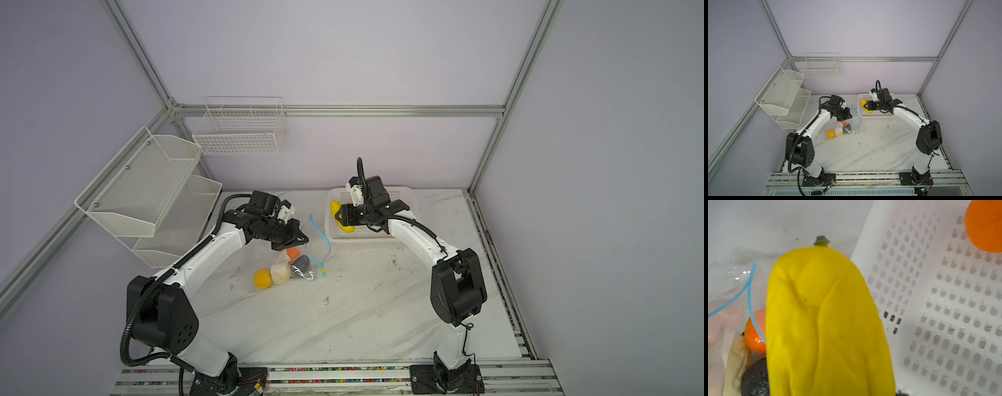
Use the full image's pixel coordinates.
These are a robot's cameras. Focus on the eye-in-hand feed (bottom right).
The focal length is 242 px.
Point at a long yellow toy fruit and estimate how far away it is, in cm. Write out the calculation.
Location: (821, 344)
Endpoints: (768, 371), (891, 365)
Span in the image = sqrt((891 - 768)**2 + (371 - 365)**2) = 123 px
True span ~ 4.1 cm
Depth = focal length * true span / span in the image = 242 * 4.1 / 123 = 8.1 cm
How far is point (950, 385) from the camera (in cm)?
23.9
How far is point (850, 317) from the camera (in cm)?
8.1
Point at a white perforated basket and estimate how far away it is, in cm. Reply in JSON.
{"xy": [888, 210], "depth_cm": 20.9}
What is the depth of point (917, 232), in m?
0.246
